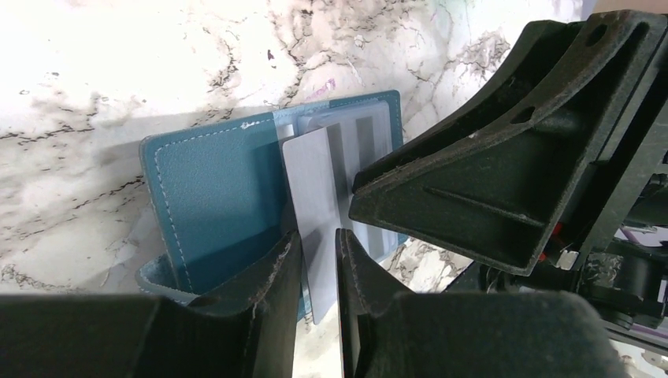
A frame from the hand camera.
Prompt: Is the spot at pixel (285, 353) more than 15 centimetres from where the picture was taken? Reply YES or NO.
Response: NO

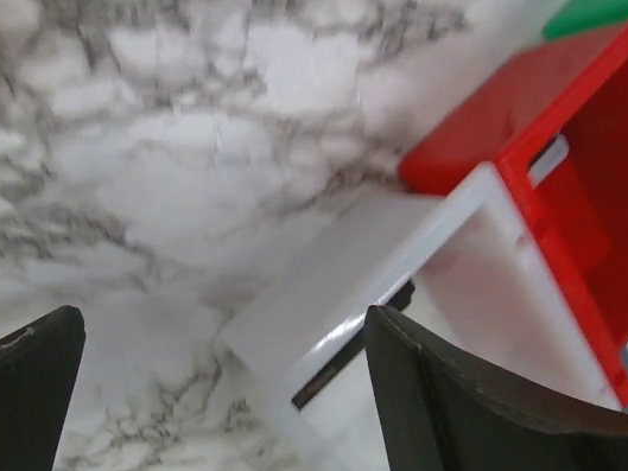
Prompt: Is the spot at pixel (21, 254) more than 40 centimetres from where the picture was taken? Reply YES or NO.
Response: NO

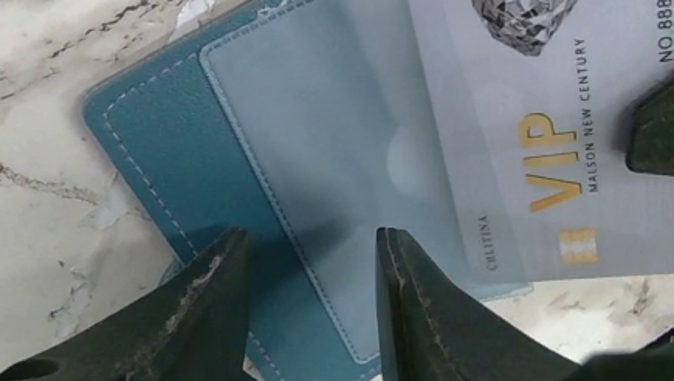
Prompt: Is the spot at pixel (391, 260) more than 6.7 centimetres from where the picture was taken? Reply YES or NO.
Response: YES

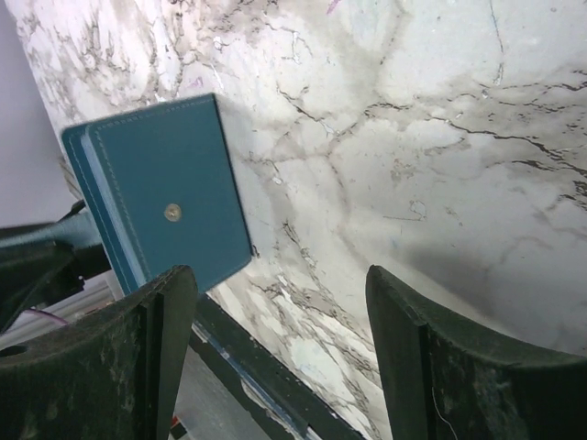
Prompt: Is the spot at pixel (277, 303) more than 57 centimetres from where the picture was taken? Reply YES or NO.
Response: NO

